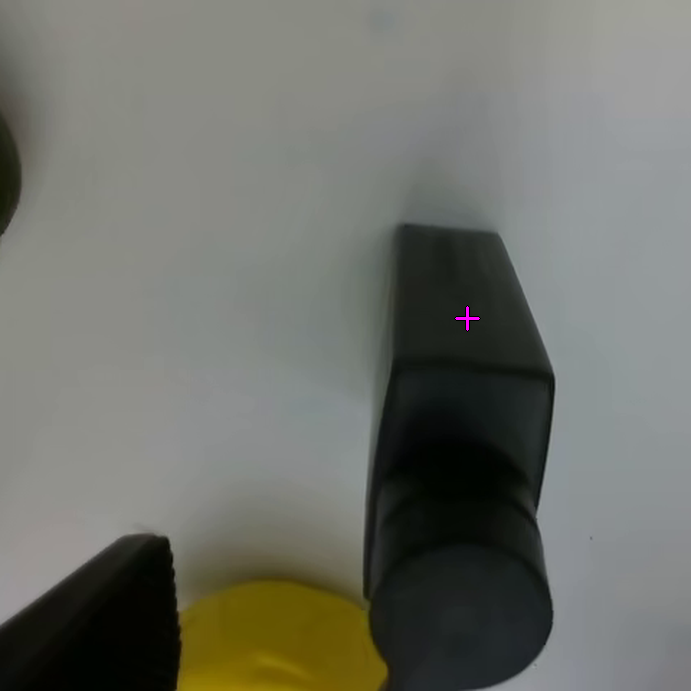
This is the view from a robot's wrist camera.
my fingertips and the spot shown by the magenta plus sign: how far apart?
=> Approximately 72 mm.
